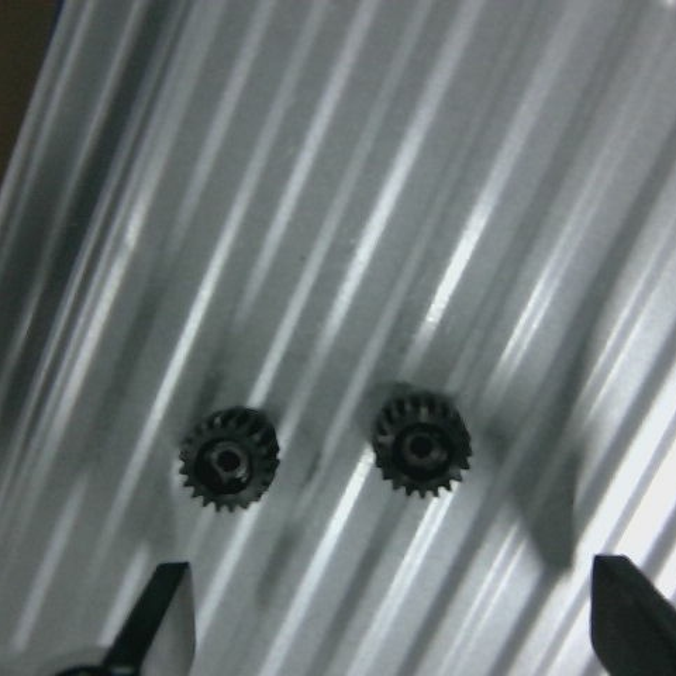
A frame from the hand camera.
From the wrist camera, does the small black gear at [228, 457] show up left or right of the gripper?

left

